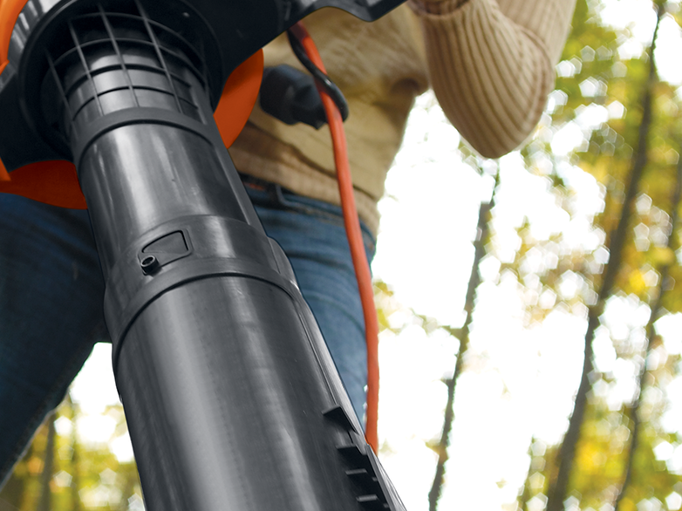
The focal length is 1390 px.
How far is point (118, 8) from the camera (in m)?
1.189
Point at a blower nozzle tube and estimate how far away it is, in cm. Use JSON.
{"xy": [242, 412], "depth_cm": 92.8}
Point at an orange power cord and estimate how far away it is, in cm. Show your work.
Location: (351, 230)
Edge pixels: (299, 23), (374, 451)
Size in pixels = √((374 − 299)² + (451 − 23)²) = 435 px
Real size ≈ 42.3 cm
Distance = focal length × real size ÷ size in pixels = 1390 × 42.3 ÷ 435 = 135.2 cm
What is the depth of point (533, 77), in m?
1.598
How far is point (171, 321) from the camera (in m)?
0.981
